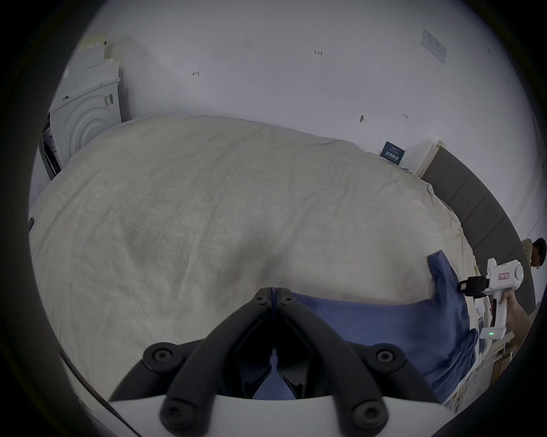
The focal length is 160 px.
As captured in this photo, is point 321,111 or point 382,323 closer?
point 382,323

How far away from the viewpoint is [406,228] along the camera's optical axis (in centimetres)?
36.3

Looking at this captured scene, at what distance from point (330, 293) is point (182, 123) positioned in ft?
2.783

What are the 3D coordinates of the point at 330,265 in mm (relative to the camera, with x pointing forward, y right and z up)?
(247, 92, -77)

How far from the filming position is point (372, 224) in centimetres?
33.9

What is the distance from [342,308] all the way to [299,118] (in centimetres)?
89.7

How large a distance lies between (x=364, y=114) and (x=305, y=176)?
2.287 feet

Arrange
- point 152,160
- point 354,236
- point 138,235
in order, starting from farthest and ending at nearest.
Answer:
point 152,160, point 354,236, point 138,235

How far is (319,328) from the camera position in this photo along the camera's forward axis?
0.202ft

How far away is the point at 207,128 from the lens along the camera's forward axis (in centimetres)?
55.8

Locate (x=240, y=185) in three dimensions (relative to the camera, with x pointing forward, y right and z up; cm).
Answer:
(33.4, -7.1, 7.2)

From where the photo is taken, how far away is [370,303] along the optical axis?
204 mm

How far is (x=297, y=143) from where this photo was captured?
58.3 centimetres

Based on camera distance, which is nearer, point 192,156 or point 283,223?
point 283,223

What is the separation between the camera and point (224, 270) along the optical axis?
0.208 m

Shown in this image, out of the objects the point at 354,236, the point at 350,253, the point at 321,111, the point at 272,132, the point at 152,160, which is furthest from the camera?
the point at 321,111

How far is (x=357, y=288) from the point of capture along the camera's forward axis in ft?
0.748

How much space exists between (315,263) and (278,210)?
0.121 metres

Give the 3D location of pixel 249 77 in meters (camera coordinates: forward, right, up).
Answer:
(0.626, -0.126, 0.742)

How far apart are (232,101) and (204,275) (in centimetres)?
91.4

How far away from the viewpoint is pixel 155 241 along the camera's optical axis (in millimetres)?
209

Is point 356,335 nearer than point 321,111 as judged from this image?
Yes

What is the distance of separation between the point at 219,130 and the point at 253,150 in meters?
0.227
